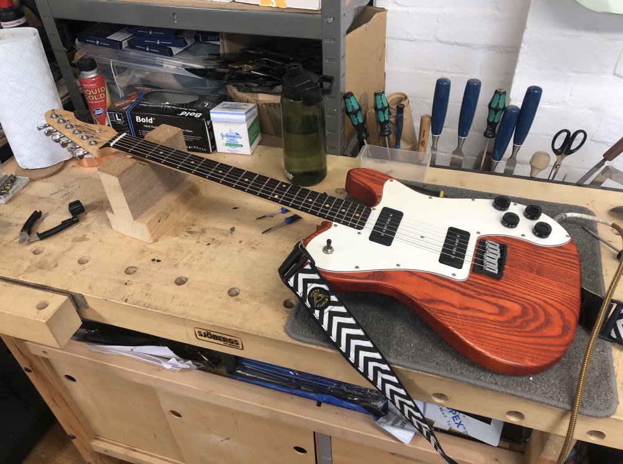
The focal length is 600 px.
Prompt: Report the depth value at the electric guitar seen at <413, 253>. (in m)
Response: ~0.959 metres.

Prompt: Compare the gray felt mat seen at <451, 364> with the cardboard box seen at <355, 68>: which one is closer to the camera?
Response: The gray felt mat.

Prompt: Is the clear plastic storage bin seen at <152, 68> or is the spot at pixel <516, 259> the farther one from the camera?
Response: The clear plastic storage bin seen at <152, 68>.

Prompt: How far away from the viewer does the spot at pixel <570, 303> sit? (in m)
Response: ~0.888 metres.

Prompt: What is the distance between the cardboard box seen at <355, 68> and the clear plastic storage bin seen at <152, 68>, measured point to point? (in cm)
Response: ~48.7 centimetres.

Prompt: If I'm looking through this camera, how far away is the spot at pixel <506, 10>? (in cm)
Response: ~136.6 centimetres.

